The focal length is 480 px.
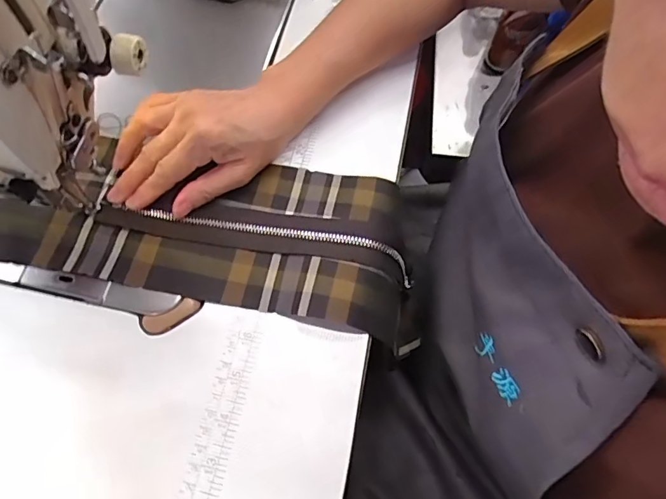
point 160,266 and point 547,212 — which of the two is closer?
point 547,212

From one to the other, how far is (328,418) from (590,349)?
0.478ft

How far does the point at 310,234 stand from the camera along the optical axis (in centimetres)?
33.0

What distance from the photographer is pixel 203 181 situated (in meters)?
0.329

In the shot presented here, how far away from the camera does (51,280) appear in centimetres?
31.3

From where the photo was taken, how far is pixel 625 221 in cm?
23.1

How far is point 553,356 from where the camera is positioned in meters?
0.220

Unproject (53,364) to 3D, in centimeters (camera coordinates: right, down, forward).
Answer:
(-17.6, 7.2, 28.7)

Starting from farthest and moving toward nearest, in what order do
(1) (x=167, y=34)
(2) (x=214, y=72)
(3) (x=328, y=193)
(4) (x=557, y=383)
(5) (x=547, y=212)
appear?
(2) (x=214, y=72)
(1) (x=167, y=34)
(3) (x=328, y=193)
(5) (x=547, y=212)
(4) (x=557, y=383)

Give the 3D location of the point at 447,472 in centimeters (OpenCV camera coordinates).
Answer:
(9.1, 17.9, 39.3)

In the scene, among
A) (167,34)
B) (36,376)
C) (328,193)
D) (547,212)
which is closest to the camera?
(547,212)

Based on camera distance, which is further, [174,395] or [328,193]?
[328,193]

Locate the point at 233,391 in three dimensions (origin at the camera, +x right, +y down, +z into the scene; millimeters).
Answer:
(-61, 87, 288)

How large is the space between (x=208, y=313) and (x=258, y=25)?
0.306 metres

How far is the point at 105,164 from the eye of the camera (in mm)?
358

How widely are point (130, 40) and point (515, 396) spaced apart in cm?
26.2

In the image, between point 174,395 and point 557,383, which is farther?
point 174,395

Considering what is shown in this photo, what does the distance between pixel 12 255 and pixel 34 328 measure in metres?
0.062

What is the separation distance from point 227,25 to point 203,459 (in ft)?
1.277

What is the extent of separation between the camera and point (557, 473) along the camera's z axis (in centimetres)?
21.9

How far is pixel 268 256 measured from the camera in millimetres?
327

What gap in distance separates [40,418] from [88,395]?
30 millimetres

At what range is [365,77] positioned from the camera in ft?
1.275
